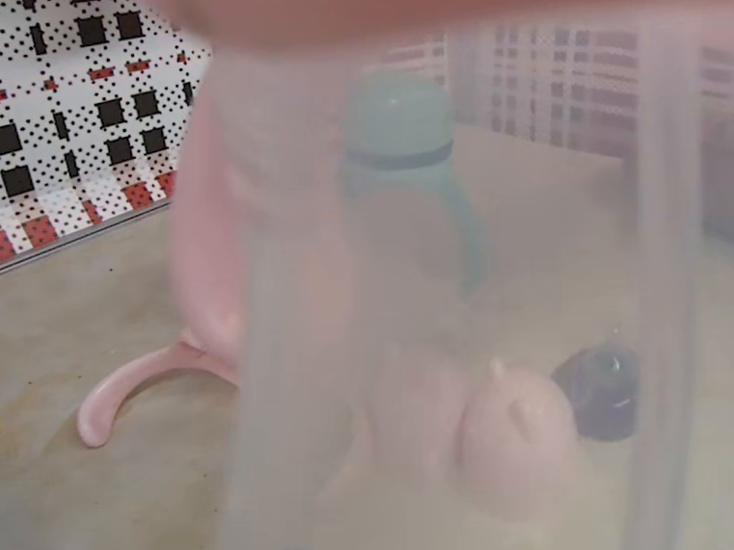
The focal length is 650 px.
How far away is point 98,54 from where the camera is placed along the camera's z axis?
2.112 ft

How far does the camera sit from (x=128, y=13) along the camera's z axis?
644 mm

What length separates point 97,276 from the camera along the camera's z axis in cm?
56.2

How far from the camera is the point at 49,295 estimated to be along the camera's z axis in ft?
1.795

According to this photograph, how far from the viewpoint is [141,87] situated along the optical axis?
67.7cm

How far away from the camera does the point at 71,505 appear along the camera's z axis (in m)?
0.371

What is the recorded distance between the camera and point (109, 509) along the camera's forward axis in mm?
363

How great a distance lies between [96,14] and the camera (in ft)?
2.064

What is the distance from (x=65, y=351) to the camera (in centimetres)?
48.6
